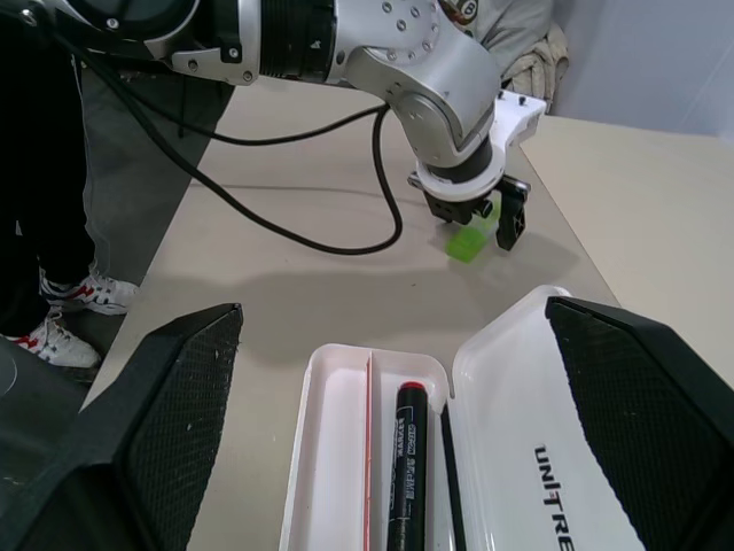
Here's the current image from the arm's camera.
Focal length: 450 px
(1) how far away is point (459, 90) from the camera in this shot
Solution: Estimated at 0.271 meters.
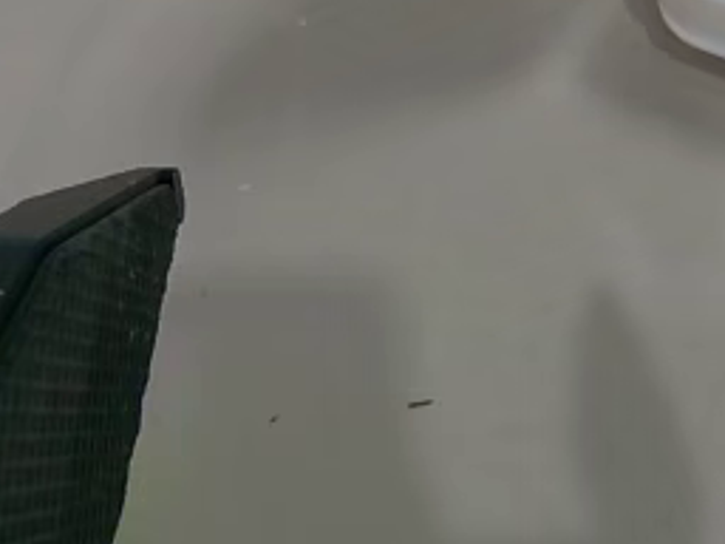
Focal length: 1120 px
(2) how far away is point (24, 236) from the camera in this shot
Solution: Estimated at 0.081 meters.
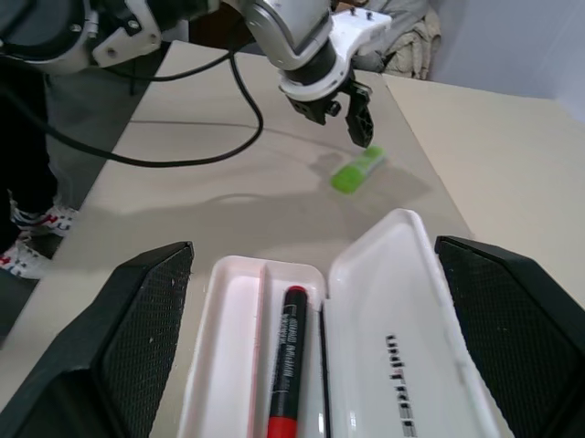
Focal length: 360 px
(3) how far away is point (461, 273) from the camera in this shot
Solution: Estimated at 0.090 meters.
